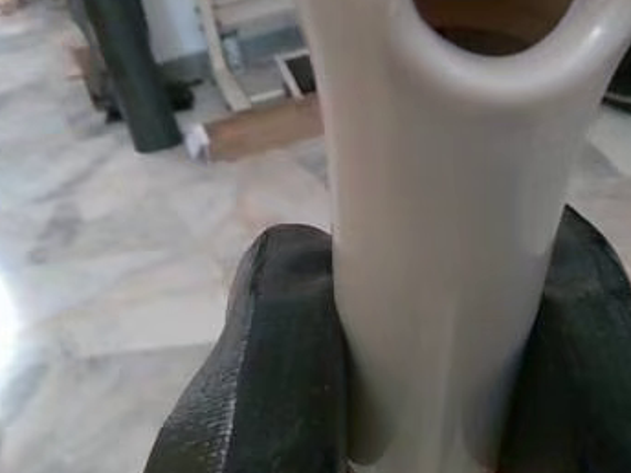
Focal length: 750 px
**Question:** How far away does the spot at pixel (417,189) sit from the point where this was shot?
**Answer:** Around 2.4 in.

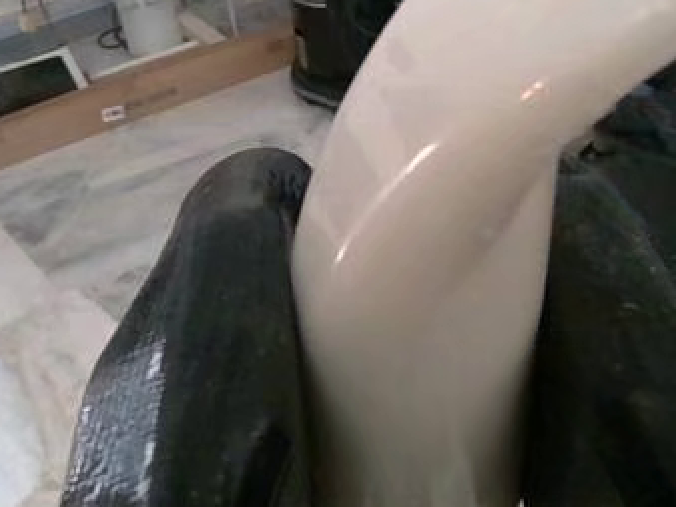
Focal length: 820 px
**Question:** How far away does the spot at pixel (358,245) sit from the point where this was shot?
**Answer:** Around 2.4 in.

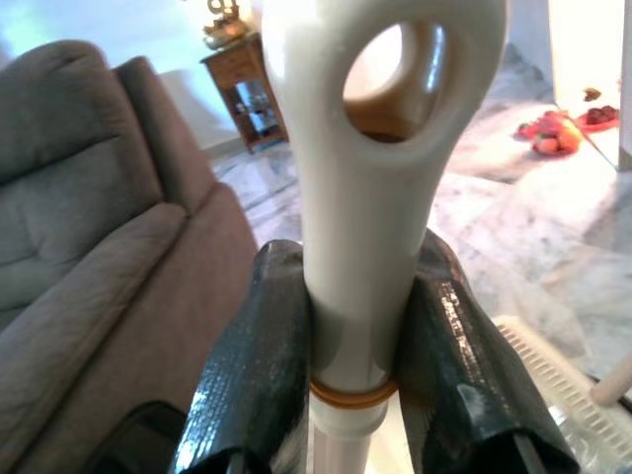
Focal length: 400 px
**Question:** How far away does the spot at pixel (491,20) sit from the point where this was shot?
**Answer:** Around 2.6 in.

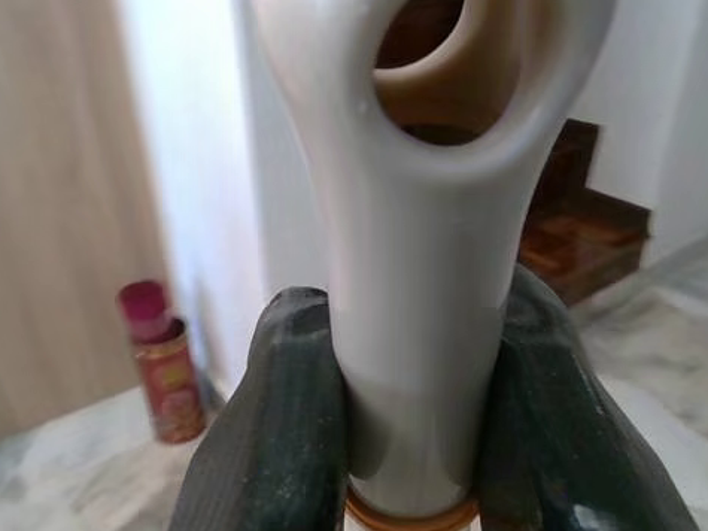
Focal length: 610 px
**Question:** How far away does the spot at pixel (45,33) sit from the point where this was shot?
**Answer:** Around 37.3 in.

